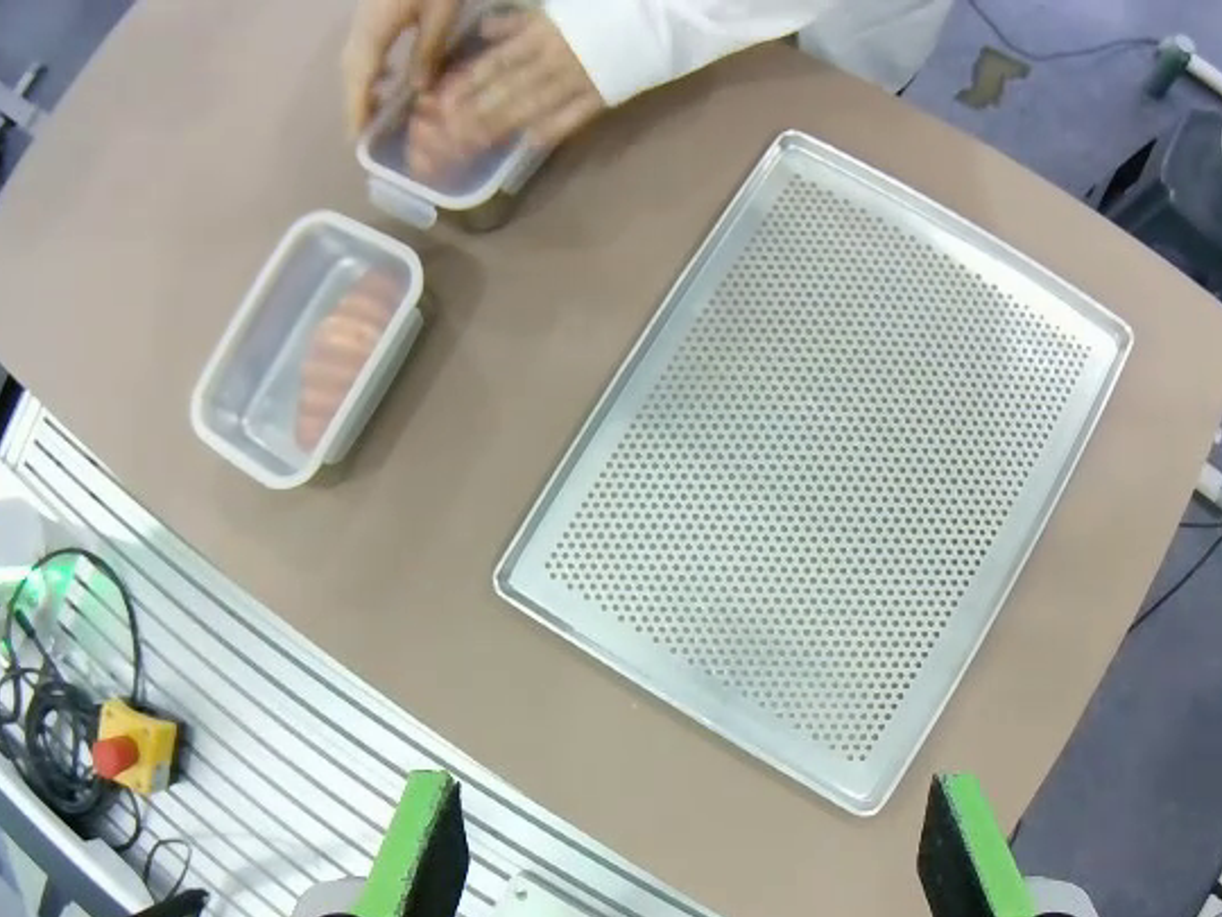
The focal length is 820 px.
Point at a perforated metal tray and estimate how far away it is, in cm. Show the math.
Pixel: (788, 521)
Edges: (635, 350), (1013, 582)
Size in pixels = √((1013 − 635)² + (582 − 350)²) = 444 px
Actual size ≈ 30.9 cm
Distance from the camera = focal length × actual size / size in pixels = 820 × 30.9 / 444 = 57.1 cm
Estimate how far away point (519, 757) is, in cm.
55.2
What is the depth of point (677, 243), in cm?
57.2
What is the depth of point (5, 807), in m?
0.68
